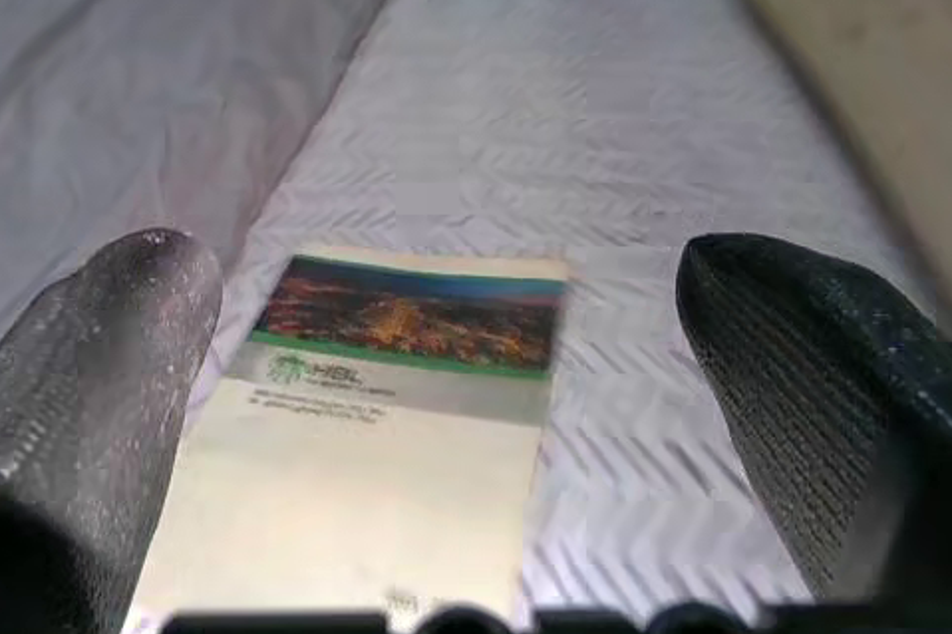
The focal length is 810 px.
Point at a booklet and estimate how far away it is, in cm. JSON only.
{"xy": [352, 468], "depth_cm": 44.7}
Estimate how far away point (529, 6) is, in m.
1.003
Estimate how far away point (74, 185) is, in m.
0.698
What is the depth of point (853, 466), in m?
0.068
